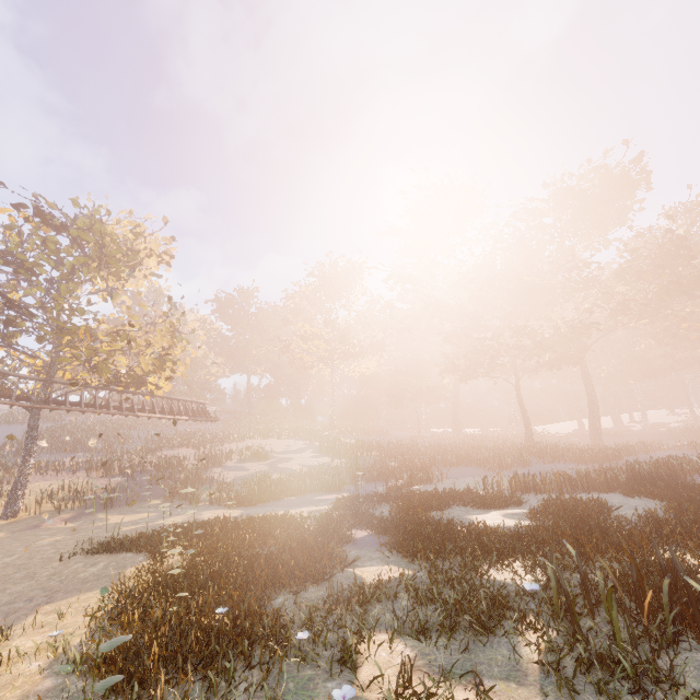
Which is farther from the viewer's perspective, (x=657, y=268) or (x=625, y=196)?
(x=625, y=196)

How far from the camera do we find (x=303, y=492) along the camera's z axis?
24.4 metres

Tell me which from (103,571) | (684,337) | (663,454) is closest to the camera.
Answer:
(103,571)

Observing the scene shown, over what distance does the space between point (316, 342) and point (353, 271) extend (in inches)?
634

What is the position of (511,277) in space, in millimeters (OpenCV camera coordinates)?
(19086, -8605, 41406)

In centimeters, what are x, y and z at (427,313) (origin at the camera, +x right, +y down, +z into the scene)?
(1089, -518, 4944)

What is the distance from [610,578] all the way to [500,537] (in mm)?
5539

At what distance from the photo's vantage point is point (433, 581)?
6.91 m

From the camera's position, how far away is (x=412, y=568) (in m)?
8.49

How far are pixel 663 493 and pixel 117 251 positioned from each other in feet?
104

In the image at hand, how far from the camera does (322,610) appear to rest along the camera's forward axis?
6605 mm

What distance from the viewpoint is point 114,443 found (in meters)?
42.4

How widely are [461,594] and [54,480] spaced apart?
33.6 m

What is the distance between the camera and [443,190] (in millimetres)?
51938

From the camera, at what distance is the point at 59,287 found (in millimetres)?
23047

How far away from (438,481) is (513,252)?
33.7 m

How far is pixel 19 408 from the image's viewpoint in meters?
56.5

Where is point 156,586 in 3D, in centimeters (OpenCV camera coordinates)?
(-446, 548, 809)

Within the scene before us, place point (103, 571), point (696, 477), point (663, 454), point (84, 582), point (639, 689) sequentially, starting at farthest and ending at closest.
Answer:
point (663, 454), point (696, 477), point (103, 571), point (84, 582), point (639, 689)

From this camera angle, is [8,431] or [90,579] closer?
[90,579]

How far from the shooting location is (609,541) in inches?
344

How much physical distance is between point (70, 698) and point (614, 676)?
6.95 m
